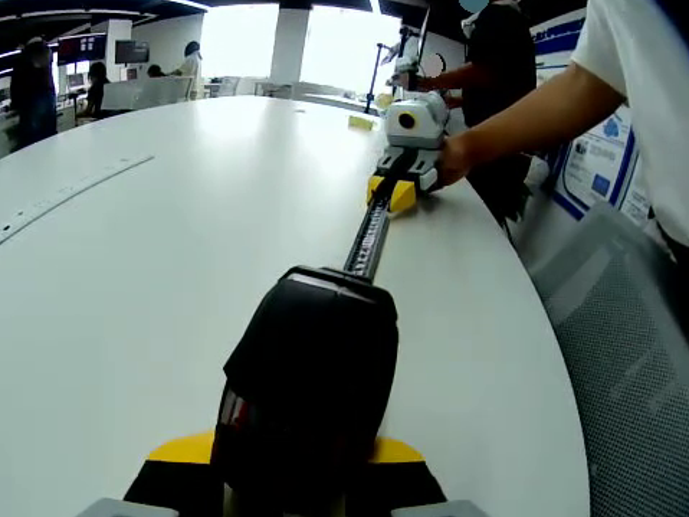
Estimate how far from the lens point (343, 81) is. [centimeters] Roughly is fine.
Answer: Point (343, 81) sits about 481 centimeters away.
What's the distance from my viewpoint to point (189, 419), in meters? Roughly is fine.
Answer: Depth: 0.11 meters.
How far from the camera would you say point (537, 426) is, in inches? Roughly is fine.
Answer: Approximately 6 inches.
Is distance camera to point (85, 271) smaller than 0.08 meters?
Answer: no
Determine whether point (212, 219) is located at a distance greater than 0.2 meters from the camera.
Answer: yes
